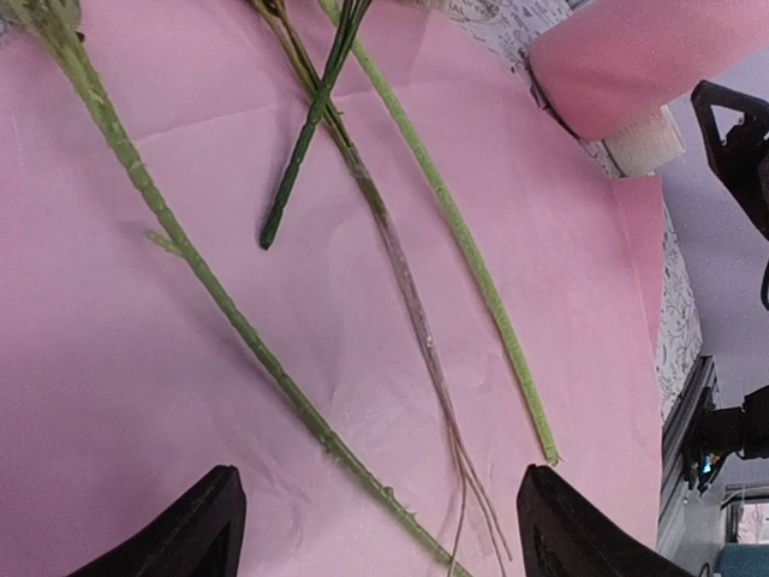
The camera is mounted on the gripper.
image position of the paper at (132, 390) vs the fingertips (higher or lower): higher
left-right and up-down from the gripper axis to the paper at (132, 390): 7.5 centimeters to the left and 1.2 centimeters up
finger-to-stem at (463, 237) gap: 13.5 centimeters
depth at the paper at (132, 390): 10.6 centimeters
